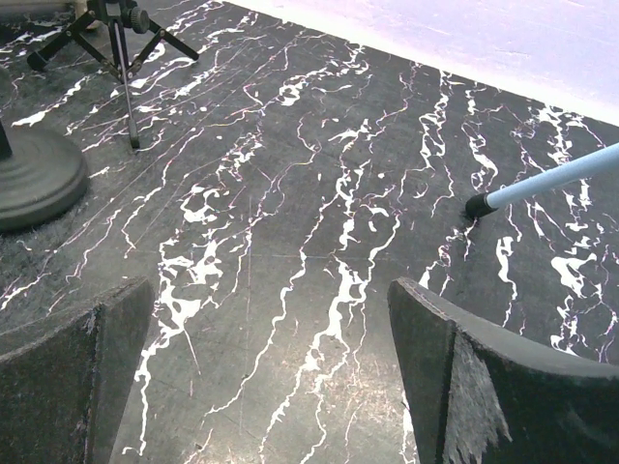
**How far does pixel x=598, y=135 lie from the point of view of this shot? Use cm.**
That's 50.9 cm.

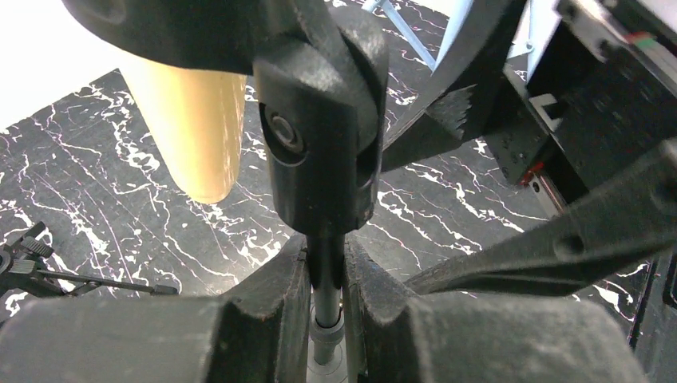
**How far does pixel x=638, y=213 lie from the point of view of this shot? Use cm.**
That's 9.8 cm.

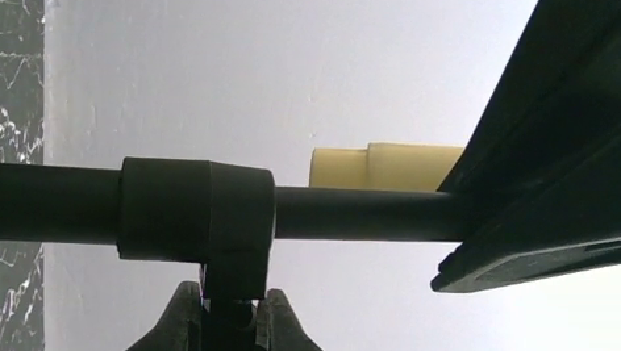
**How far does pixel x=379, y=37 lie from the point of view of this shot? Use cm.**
That's 66.4 cm.

